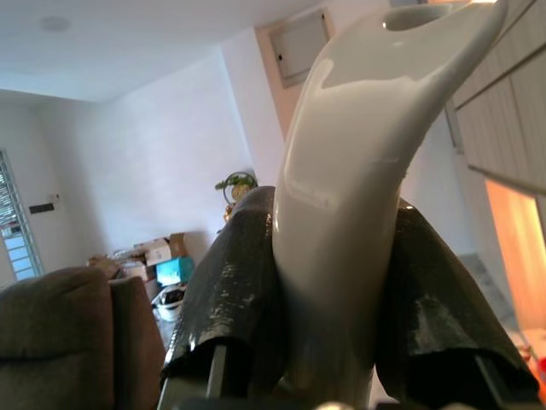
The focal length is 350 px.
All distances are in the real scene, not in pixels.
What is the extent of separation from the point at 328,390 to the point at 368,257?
0.029 m

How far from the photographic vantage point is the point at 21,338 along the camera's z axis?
91.2 cm

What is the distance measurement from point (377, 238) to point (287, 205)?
1.6 centimetres

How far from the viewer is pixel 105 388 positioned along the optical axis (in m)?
0.887

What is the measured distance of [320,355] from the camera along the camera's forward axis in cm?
6.3

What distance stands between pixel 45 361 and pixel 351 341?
3.628 ft

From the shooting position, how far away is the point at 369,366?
6.6 cm

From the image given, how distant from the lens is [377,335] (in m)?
0.064

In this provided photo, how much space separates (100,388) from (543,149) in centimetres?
132.6

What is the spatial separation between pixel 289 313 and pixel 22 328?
112.5 cm

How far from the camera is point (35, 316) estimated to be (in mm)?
906

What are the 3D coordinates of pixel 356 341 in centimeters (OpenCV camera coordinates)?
(1.5, 2.6, 6.2)

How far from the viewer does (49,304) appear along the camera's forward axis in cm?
90.3

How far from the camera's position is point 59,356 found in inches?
34.96

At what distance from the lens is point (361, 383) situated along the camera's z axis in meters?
0.066

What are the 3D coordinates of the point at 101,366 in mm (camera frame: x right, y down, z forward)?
(-442, 433, 890)

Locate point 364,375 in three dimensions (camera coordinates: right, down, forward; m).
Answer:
(0.018, 0.034, 0.066)
